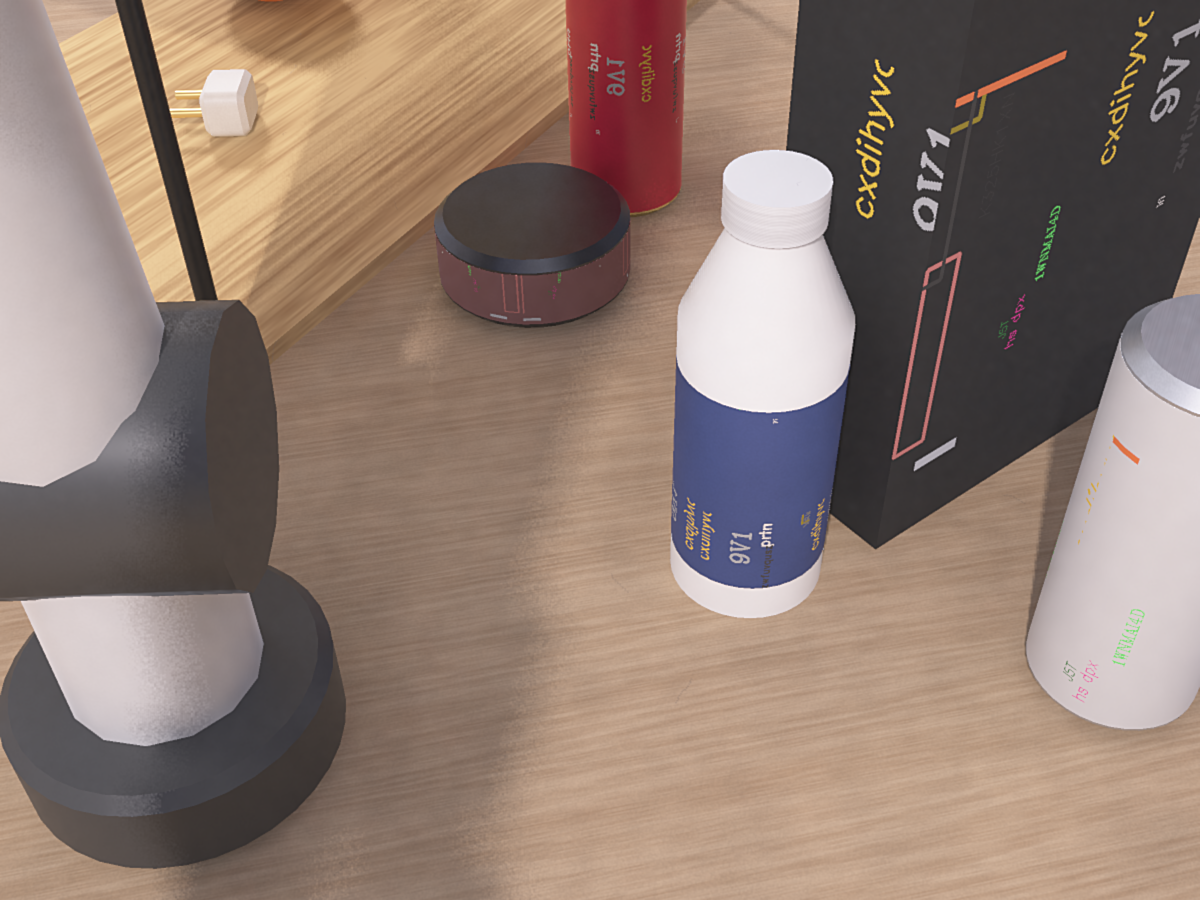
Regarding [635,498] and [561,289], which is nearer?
[635,498]

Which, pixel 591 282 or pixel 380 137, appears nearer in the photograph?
pixel 591 282

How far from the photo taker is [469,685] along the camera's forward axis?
1.436 feet

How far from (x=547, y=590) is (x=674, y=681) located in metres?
0.058

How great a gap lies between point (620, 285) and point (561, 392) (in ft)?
0.221

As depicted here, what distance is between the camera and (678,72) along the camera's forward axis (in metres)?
0.599

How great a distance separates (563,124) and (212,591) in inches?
16.94

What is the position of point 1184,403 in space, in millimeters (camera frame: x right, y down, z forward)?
(146, -12, 336)

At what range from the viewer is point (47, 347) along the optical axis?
27.9cm

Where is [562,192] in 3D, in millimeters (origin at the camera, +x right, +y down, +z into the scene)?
(-16, -113, 591)

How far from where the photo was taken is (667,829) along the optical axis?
15.66 inches

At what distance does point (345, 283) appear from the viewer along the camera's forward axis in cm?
58.9

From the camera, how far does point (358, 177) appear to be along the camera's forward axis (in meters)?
0.653

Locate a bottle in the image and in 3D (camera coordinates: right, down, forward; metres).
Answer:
(760, 393), at (0.046, -0.016, 0.390)

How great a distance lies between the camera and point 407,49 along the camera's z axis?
2.469 feet

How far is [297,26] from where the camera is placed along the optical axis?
2.546 feet

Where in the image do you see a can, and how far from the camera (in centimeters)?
(533, 244), 56.2 centimeters

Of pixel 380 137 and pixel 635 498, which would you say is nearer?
pixel 635 498

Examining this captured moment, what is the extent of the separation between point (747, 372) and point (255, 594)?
0.168 m
